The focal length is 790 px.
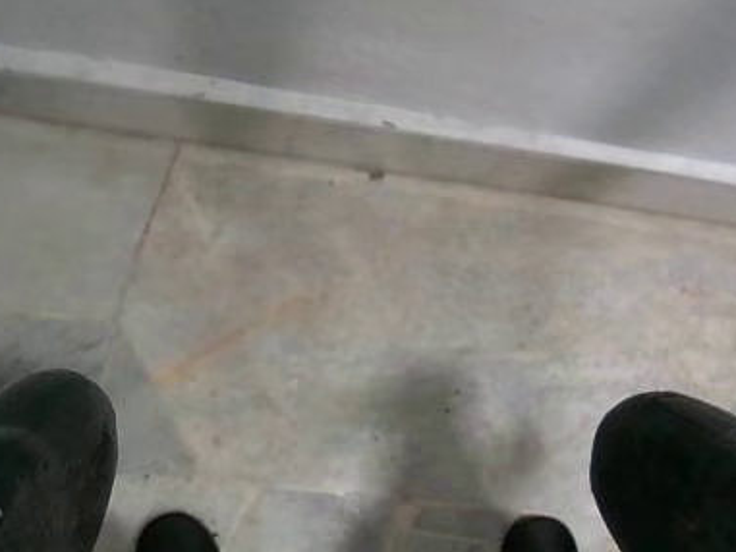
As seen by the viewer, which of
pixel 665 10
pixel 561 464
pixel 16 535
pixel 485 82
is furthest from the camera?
pixel 561 464

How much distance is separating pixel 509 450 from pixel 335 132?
313mm

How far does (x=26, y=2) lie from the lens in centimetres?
53.1

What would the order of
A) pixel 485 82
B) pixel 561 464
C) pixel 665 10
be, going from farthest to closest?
1. pixel 561 464
2. pixel 485 82
3. pixel 665 10

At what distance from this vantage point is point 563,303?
73.8 cm

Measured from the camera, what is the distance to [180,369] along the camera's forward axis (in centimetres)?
64.4

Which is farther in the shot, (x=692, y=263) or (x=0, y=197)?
(x=692, y=263)

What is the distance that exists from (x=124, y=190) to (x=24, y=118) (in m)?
0.106

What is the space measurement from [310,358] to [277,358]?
0.028 meters

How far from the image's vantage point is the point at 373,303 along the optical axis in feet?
2.288

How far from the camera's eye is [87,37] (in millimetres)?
569

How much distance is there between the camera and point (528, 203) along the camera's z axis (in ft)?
2.481

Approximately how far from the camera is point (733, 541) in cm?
7.5

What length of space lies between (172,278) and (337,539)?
260mm

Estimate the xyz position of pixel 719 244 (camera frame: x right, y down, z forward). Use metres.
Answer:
(0.338, -0.028, 0.793)

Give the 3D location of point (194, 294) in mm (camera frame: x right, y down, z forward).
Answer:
(-149, 16, 664)

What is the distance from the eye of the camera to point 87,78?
0.605 m

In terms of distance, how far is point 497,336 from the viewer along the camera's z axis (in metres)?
0.715

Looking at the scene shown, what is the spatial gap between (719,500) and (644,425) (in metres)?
0.018

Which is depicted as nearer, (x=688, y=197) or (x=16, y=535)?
(x=16, y=535)

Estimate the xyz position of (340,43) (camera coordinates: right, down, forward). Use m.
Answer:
(-0.020, -0.158, 0.554)

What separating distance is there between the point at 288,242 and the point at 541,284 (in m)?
0.236

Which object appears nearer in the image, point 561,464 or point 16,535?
point 16,535
